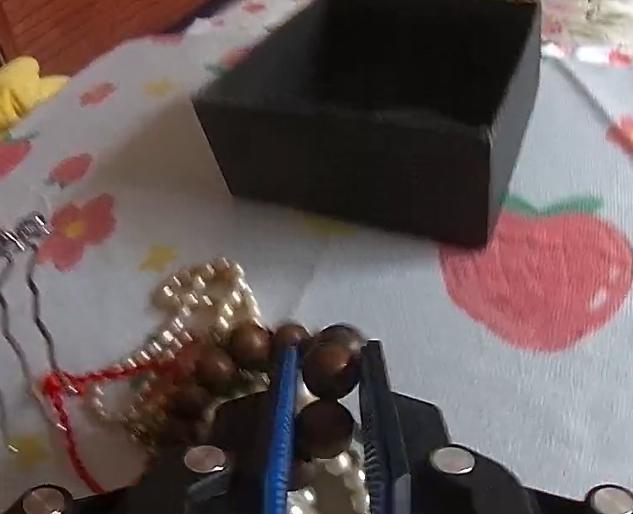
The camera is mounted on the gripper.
**Distance from point (261, 403) to point (92, 54)?
(1) 1.061 m (2) 4.239 m (3) 2.121 m**
(1)

**Distance from point (125, 46) to point (187, 138)?
(1) 0.463 m (2) 0.109 m (3) 0.225 m**
(3)

**Distance from point (306, 159) to point (183, 343)?
(1) 0.046 m (2) 0.087 m (3) 0.024 m (4) 0.165 m**
(2)

**Identify whichever of point (92, 54) and point (574, 490) lies farther from the camera.
(1) point (574, 490) (2) point (92, 54)**
(2)

**In this image, which is closer: point (306, 159) or point (125, 46)?
(1) point (125, 46) (2) point (306, 159)**
(2)

**Estimate the distance from the camera to point (187, 138).
(1) 0.300 m (2) 0.140 m**
(1)

